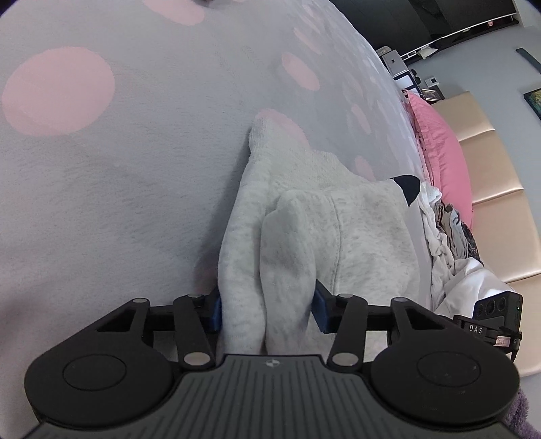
- Which one's further back, point x=316, y=75 or the pink pillow at x=443, y=148?
- The pink pillow at x=443, y=148
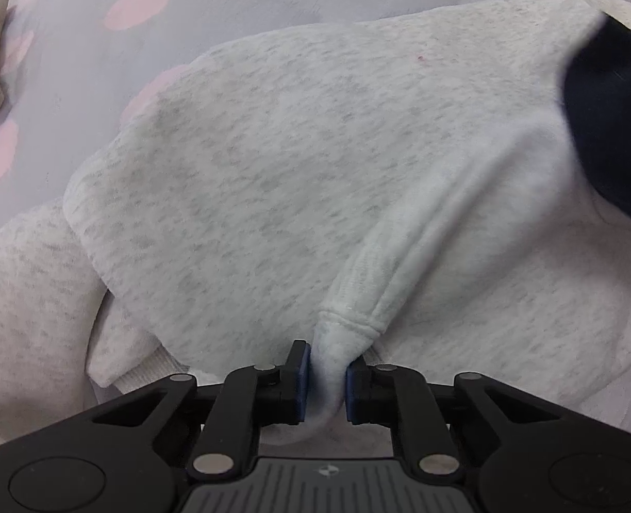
- Which one's further back, point x=100, y=135 or point x=555, y=301?
- Point x=100, y=135
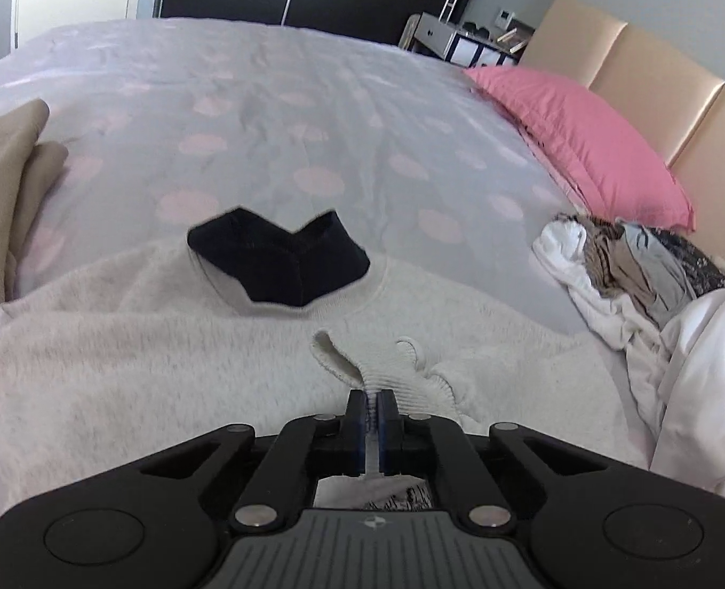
- Which one's further back, the bedspread at x=292, y=108 or the pink pillow at x=585, y=145?
- The pink pillow
